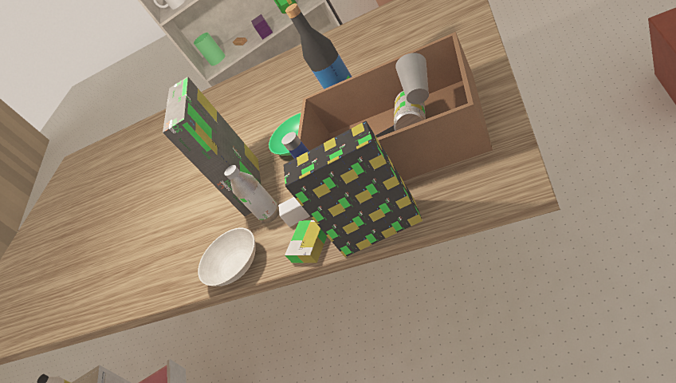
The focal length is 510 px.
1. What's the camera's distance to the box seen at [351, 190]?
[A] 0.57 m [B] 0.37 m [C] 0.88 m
C
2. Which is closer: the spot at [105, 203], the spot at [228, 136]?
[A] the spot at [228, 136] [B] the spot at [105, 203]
A
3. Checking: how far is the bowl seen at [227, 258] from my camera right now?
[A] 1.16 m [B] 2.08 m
A
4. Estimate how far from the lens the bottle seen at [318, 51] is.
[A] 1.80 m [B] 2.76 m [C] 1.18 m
C
